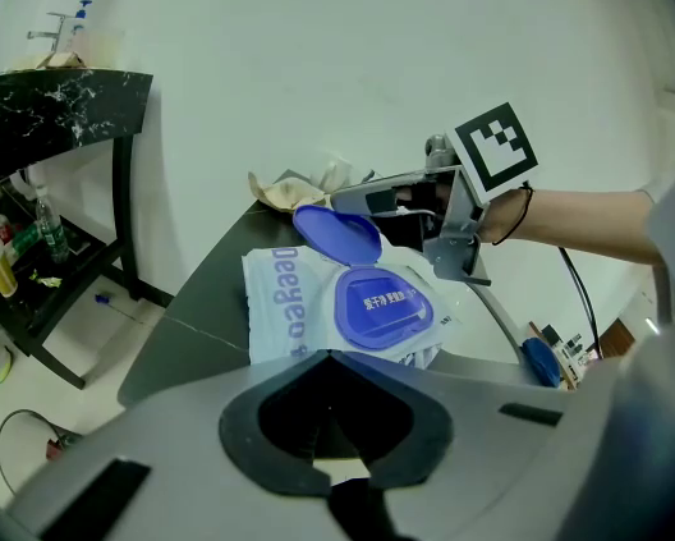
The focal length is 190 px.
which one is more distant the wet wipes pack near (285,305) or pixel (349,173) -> Pixel (349,173).
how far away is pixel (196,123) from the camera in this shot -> 30.2 centimetres.
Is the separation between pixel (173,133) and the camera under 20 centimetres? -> No.
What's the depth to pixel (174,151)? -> 33.1 centimetres.
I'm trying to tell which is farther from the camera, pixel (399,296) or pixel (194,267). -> Pixel (194,267).
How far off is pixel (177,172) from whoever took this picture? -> 36.5 centimetres.
